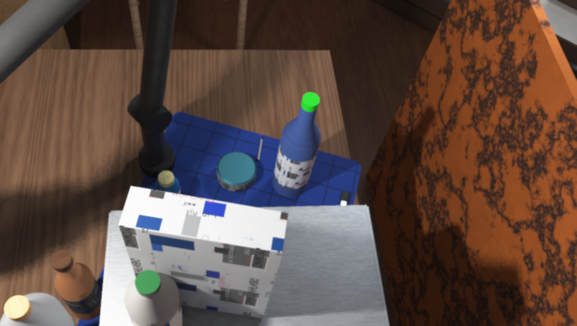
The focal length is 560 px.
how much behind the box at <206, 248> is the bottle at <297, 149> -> Approx. 15.5 inches
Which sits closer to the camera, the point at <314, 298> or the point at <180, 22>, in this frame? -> The point at <314, 298>
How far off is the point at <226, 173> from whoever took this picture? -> Approx. 46.5 inches
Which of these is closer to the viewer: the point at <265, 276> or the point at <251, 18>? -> The point at <265, 276>
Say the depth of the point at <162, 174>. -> Approx. 42.5 inches
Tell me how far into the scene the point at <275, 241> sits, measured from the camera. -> Approx. 25.4 inches
